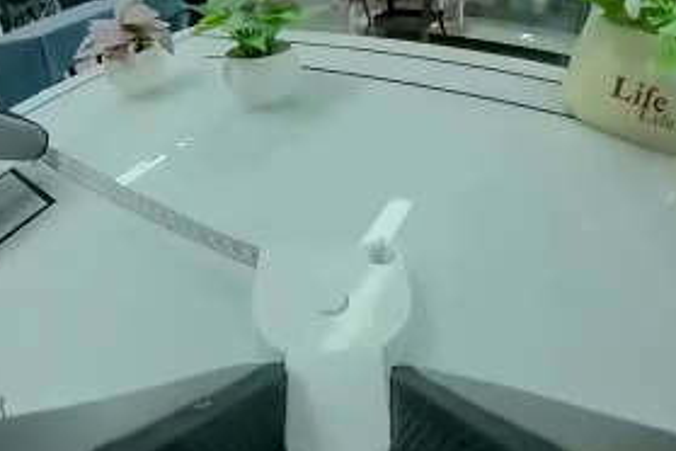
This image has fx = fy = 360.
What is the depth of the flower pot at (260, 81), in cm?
27.8
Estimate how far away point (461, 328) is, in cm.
13.3
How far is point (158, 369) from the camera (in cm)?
12.1
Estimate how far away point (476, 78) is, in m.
0.324
